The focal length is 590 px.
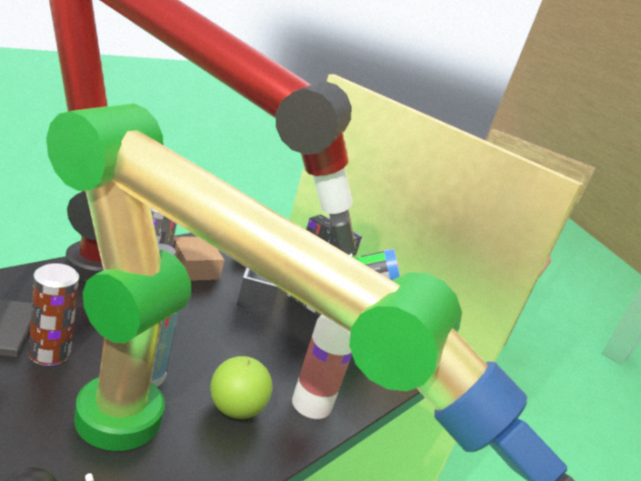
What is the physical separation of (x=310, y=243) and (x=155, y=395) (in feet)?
1.127

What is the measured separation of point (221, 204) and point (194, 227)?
0.124 feet

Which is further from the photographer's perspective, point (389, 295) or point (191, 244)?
point (191, 244)

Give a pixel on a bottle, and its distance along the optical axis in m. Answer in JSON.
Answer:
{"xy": [323, 369], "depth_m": 0.808}

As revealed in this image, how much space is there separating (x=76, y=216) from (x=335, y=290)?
579mm

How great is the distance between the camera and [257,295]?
1033 millimetres

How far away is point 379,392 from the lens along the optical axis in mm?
937

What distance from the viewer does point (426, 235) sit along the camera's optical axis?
1239mm

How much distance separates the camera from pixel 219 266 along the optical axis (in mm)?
1088

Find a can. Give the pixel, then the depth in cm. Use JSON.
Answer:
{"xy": [53, 314], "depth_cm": 75.4}

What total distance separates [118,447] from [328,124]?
45.6 centimetres

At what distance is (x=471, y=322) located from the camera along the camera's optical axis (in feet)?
3.951

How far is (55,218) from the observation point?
2557mm

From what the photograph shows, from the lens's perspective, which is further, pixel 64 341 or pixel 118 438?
pixel 64 341

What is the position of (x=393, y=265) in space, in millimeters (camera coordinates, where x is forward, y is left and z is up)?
(872, -106, -37)

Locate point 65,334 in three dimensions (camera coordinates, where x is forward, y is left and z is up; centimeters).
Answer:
(78.2, 33.7, -12.4)

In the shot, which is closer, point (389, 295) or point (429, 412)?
point (389, 295)

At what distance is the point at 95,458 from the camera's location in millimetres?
686

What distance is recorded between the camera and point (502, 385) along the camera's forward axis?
506 mm

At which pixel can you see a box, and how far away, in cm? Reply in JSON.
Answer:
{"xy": [198, 258], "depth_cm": 106.3}
